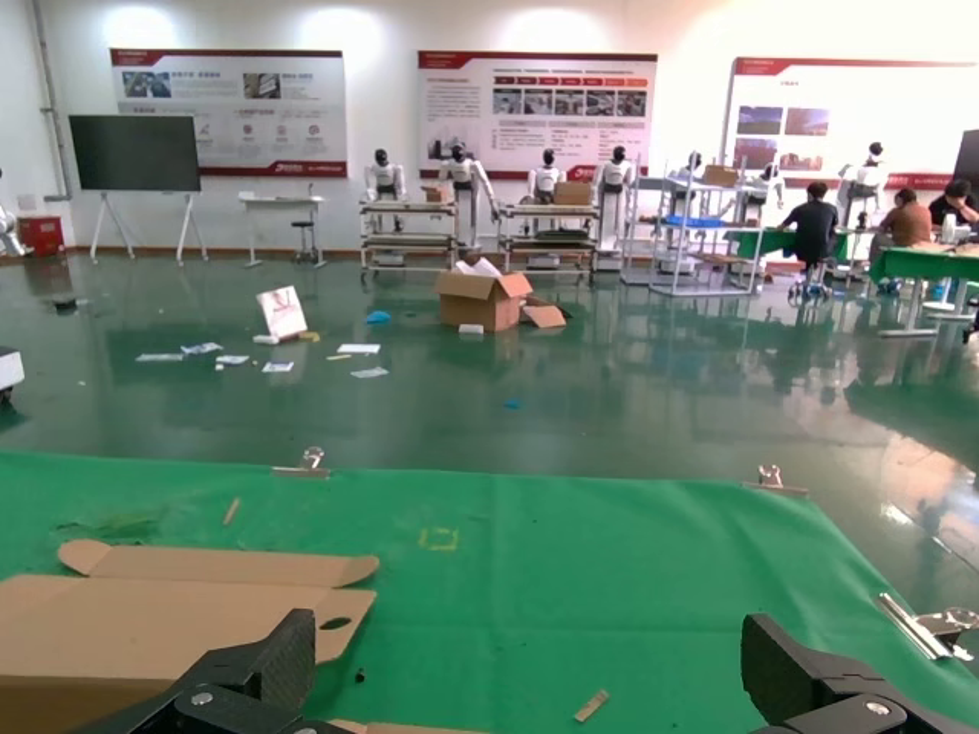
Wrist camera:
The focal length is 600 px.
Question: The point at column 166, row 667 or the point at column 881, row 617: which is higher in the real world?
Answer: point at column 166, row 667

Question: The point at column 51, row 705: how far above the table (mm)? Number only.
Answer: 32

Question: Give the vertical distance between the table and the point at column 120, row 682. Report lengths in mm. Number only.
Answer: 50

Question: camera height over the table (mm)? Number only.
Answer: 354

